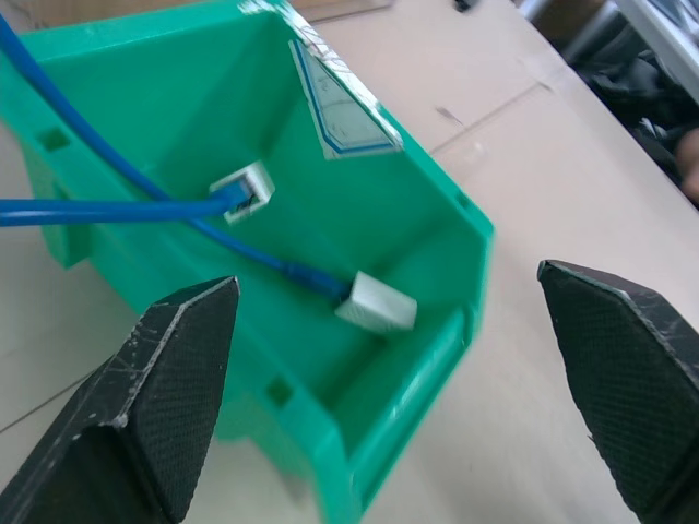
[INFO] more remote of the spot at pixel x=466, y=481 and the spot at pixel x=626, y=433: spot at pixel x=466, y=481
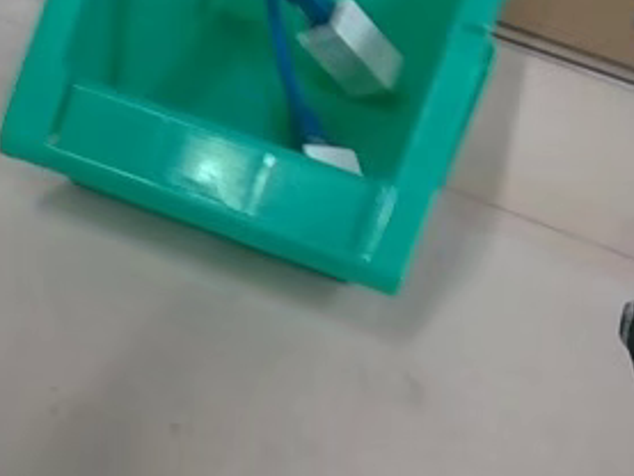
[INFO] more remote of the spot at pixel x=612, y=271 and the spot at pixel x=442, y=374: spot at pixel x=612, y=271
